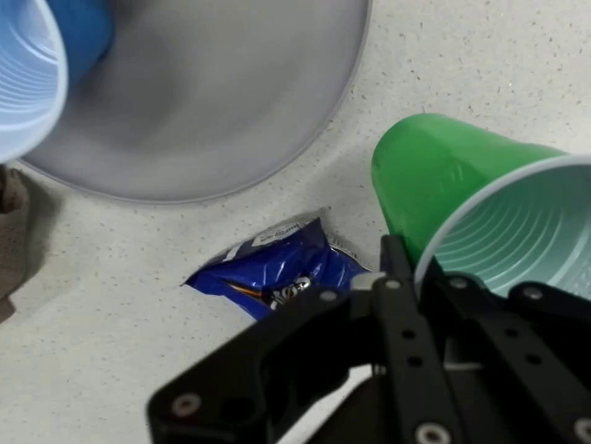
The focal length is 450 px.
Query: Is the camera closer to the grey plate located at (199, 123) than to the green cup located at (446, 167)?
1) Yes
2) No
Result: 2
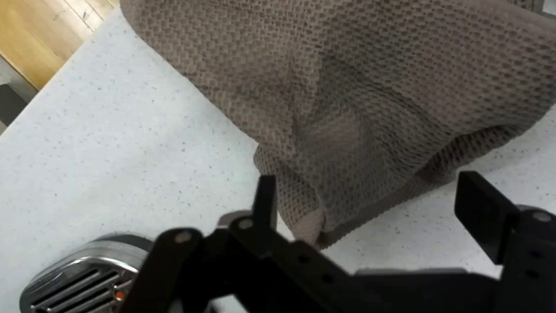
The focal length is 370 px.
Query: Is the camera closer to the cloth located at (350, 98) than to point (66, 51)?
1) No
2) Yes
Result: 2
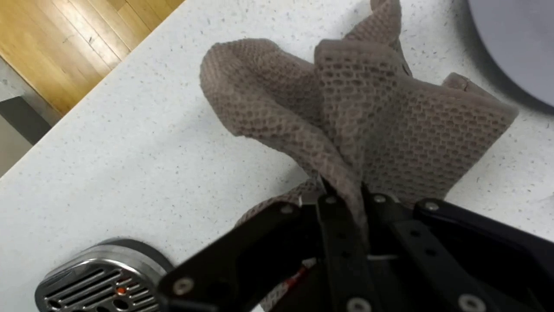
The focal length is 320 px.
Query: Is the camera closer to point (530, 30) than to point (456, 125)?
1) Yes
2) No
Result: 2
